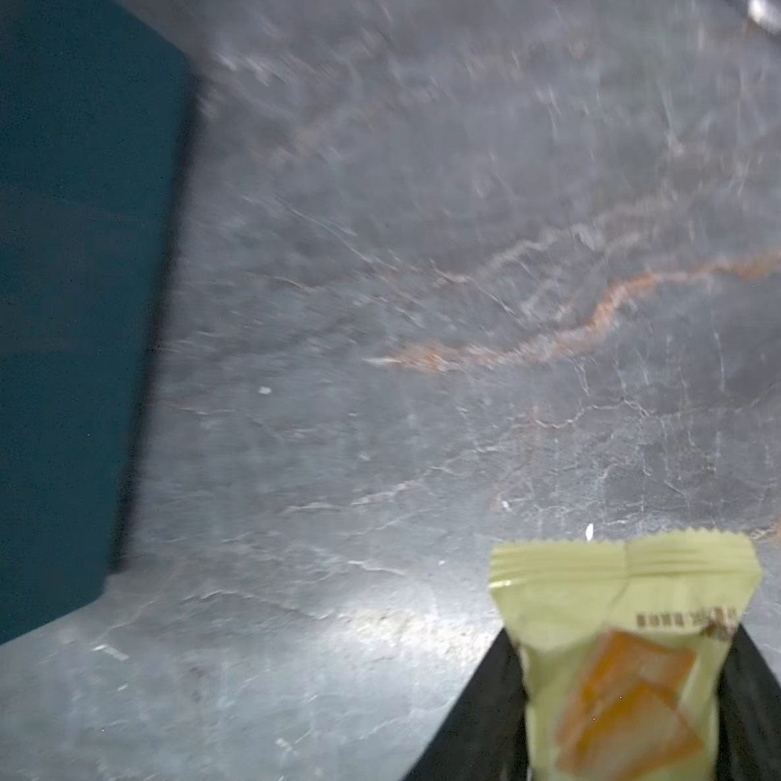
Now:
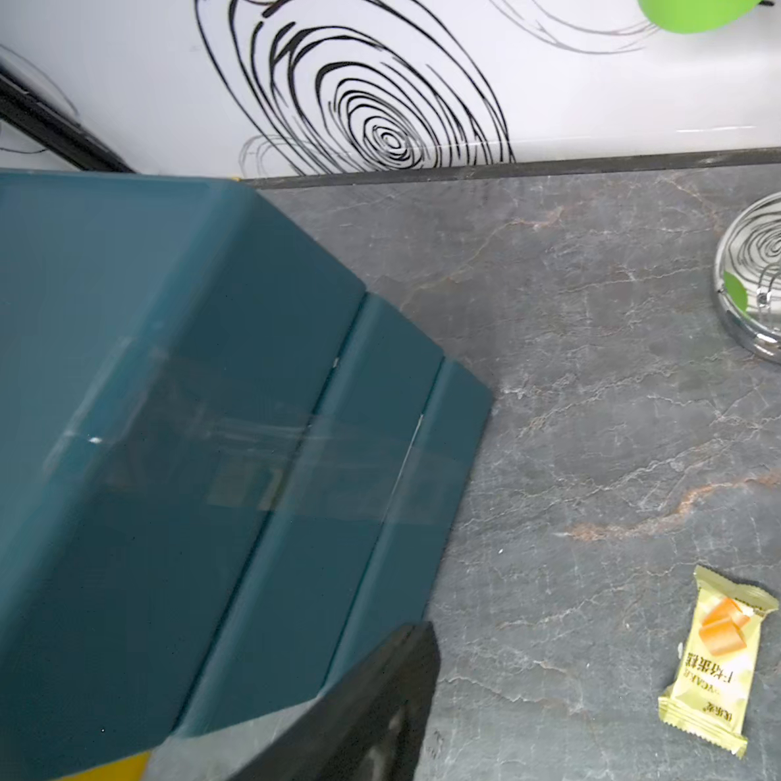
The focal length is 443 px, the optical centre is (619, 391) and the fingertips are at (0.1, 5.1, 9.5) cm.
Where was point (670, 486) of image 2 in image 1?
[579, 278]
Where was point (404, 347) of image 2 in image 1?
out of view
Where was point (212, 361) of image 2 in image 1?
out of view
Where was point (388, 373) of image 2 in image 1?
out of view
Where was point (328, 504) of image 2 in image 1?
out of view
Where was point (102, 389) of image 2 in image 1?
out of view
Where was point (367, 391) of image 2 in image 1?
out of view
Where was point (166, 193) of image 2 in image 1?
out of view
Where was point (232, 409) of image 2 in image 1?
out of view
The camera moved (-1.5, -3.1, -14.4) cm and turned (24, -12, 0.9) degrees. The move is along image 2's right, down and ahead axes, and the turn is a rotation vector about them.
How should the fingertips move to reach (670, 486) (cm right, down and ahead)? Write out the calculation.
In image 1: (579, 278)
Lens distortion: small, but non-square pixels can throw off triangulation
Depth by eye: about 32.5 cm
Right of the camera: about 3.7 cm
Down from the camera: about 6.5 cm
From the fingertips = (right, down, depth) - fingertips = (3.7, 6.5, 32.5) - (0.1, 5.1, 9.5) = (3.6, 1.4, 23.0) cm
Would the fingertips close on that exact spot? no
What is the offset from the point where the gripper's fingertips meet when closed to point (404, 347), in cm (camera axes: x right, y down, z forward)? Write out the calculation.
In image 1: out of view, so can't triangulate
Depth by eye: about 26.4 cm
Right of the camera = (x - centre x) * depth / focal length = (404 - 619) * 26.4 / 443 = -12.8 cm
Down from the camera = (y - centre y) * depth / focal length = (347 - 391) * 26.4 / 443 = -2.6 cm
From the fingertips = (right, down, depth) - fingertips = (-12.8, -2.6, 26.4) - (0.1, 5.1, 9.5) = (-12.9, -7.7, 16.9) cm
Would the fingertips close on that exact spot? no
